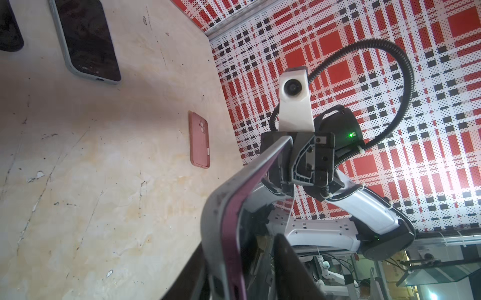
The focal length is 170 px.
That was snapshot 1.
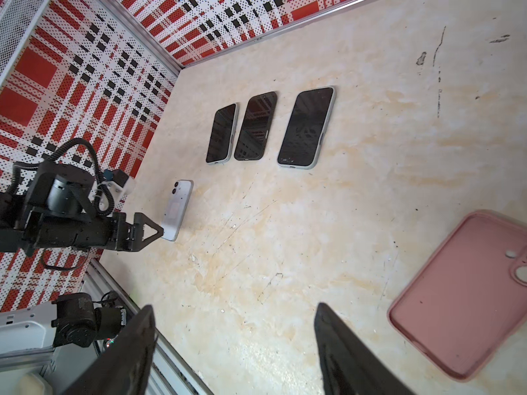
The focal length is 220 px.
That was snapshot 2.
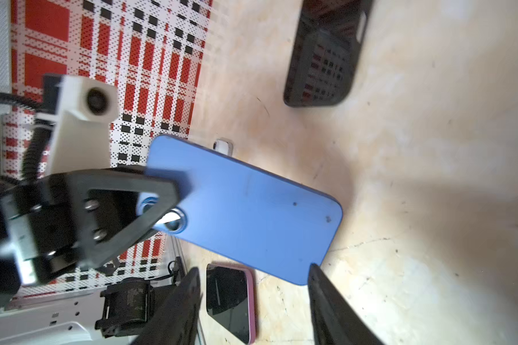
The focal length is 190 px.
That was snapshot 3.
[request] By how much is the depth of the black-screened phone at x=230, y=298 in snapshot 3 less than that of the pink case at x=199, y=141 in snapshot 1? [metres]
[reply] 0.234 meters
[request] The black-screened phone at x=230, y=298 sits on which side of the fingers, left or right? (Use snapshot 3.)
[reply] left
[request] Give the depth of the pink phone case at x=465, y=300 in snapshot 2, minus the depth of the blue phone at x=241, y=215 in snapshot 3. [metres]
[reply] 0.087 meters
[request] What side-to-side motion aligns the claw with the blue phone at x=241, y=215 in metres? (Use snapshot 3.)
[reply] left: 0.006 meters
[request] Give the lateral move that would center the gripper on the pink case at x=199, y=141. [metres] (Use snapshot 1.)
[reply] left: 0.123 meters
